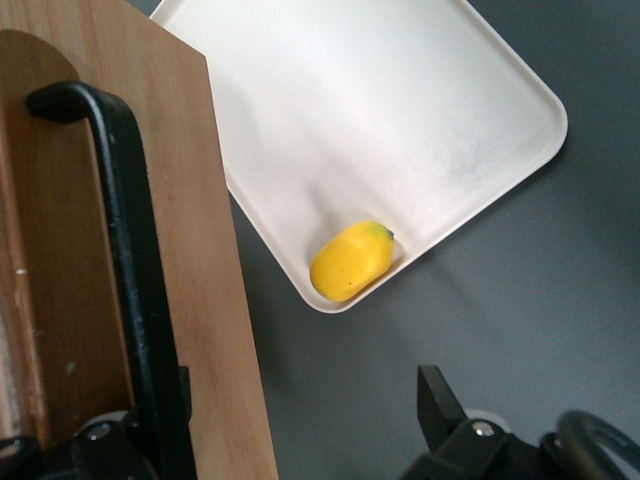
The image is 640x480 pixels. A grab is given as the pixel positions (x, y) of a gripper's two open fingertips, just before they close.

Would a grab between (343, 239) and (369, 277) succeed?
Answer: No

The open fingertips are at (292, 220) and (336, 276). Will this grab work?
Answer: No

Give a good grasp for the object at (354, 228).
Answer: [[333, 227], [380, 291]]

